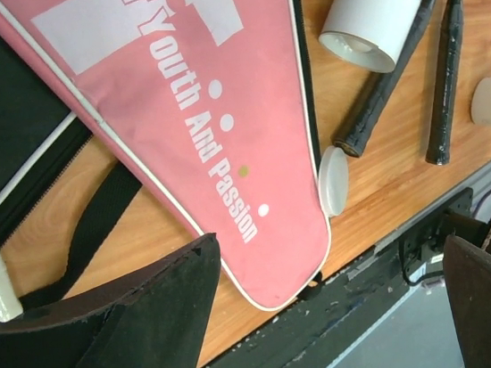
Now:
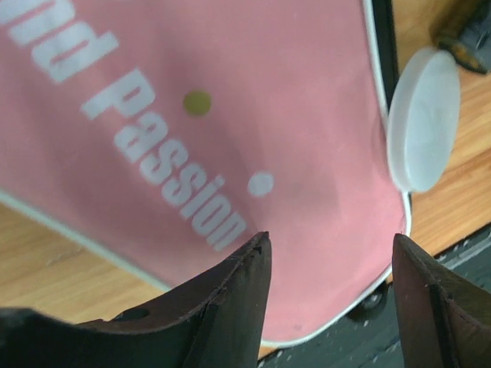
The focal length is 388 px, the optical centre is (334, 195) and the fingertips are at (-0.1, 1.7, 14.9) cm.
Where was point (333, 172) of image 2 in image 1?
[294, 205]
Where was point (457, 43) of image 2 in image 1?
[344, 143]
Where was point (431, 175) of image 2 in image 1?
[339, 208]
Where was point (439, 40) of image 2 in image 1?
[335, 142]
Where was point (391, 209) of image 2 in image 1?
[322, 226]
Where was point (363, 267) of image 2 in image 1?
[309, 261]
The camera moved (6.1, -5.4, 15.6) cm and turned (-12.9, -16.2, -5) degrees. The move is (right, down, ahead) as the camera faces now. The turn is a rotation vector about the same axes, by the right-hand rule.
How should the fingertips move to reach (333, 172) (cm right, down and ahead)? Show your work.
In image 1: (294, 205)
Lens distortion: small
Without the rotation = (294, 205) rotated by (12.9, 16.2, 5) degrees = (408, 117)
Parallax in x = 408 - 333 = 75 px
Pixels from centre = 408 - 334 = 74 px
Depth = (focal length * move right - pixels from centre * move ahead) / parallax = (388 * 6.1 - 74 * 15.6) / 75 = (2366.8 - 1154.4) / 75 = 1212.4 / 75 = 16.2 cm
Right of the camera = (x - centre x) * depth / focal length = (333 - 334) * 16.2 / 388 = 0.0 cm
Down from the camera = (y - centre y) * depth / focal length = (172 - 195) * 16.2 / 388 = -1.0 cm
From the fingertips = (right, down, depth) - fingertips = (0.0, -1.0, 16.2) - (-0.1, 1.7, 14.9) = (0.1, -2.7, 1.3) cm
Between the fingers? no
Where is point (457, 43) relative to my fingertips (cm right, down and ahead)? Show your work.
In image 1: (344, 143)
Lens distortion: small
Without the rotation = (344, 143) rotated by (12.9, 16.2, 5) degrees = (471, 50)
Parallax in x = 471 - 457 = 14 px
Pixels from centre = 471 - 334 = 137 px
Depth = (focal length * move right - pixels from centre * move ahead) / parallax = (388 * 6.1 - 137 * 15.6) / 14 = (2366.8 - 2137.2) / 14 = 229.6 / 14 = 16.4 cm
Right of the camera = (x - centre x) * depth / focal length = (457 - 334) * 16.4 / 388 = 5.2 cm
Down from the camera = (y - centre y) * depth / focal length = (43 - 195) * 16.4 / 388 = -6.4 cm
From the fingertips = (right, down, depth) - fingertips = (5.2, -6.4, 16.4) - (-0.1, 1.7, 14.9) = (5.3, -8.1, 1.5) cm
Between the fingers? no
